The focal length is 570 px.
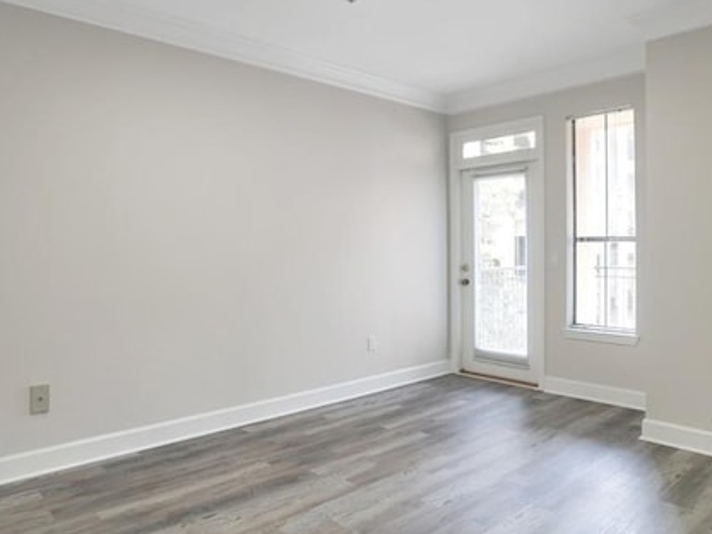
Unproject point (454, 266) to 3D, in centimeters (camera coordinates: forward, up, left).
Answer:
(558, 1, -97)

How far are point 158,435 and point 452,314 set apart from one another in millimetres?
2964

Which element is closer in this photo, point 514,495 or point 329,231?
point 514,495

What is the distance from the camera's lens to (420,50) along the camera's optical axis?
13.6 ft

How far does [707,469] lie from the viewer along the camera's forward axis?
310 centimetres

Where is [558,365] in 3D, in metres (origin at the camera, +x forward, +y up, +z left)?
(4.74, -0.82, -1.70)

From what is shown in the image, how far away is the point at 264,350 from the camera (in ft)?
13.7

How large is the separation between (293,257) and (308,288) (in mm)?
278

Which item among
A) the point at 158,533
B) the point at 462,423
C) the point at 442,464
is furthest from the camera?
the point at 462,423

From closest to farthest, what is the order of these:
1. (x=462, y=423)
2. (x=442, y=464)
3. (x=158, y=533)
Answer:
(x=158, y=533)
(x=442, y=464)
(x=462, y=423)

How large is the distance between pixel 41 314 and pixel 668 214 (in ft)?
12.3

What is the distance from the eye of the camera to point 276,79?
13.8ft

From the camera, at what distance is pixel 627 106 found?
4.23 metres

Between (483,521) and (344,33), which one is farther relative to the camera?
(344,33)

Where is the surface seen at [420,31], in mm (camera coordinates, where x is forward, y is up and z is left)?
(3765, 1582, -433)

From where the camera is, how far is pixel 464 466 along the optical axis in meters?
3.23

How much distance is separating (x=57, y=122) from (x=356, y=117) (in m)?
2.31

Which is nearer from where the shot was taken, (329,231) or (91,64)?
(91,64)

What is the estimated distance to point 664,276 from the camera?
3.51 meters

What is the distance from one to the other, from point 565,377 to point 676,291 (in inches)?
57.7

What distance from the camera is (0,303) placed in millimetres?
3118

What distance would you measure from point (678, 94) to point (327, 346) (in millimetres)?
3021

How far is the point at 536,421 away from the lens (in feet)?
13.1
